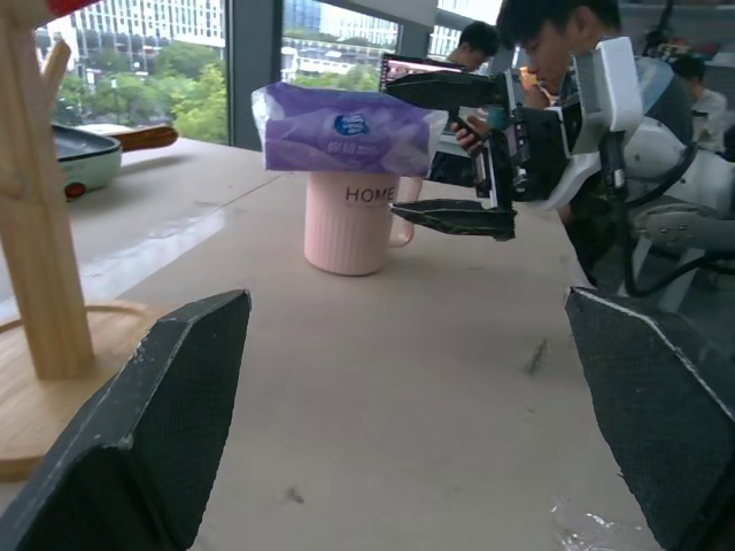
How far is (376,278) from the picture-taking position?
39.4cm

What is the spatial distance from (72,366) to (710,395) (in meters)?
0.257

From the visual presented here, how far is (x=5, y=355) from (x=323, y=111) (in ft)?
0.780

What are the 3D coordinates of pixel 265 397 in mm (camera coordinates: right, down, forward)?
(-56, 66, 247)

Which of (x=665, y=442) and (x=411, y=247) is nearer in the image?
(x=665, y=442)

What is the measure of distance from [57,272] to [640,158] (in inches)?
14.57

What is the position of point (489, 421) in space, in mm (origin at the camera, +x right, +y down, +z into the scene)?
(67, 81, 253)

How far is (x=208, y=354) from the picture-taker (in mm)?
77

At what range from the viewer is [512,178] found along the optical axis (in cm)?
31.0

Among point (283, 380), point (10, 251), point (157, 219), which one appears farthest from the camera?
point (157, 219)

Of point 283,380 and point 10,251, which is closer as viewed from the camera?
point 10,251

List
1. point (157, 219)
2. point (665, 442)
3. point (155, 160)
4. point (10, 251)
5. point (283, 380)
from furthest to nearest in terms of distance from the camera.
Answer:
point (155, 160)
point (157, 219)
point (283, 380)
point (10, 251)
point (665, 442)

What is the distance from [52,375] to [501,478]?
8.87 inches

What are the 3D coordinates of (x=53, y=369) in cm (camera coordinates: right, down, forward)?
(-15.4, 4.5, 21.9)

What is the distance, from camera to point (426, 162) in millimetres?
329

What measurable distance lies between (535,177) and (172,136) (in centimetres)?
57.4

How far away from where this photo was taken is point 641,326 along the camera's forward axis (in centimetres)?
7.5

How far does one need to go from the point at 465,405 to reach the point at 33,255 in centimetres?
23.0

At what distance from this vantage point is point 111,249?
385 millimetres

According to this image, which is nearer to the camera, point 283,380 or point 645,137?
point 283,380

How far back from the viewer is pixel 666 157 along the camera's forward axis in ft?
1.075

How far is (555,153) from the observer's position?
0.948 ft

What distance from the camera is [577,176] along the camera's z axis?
279mm
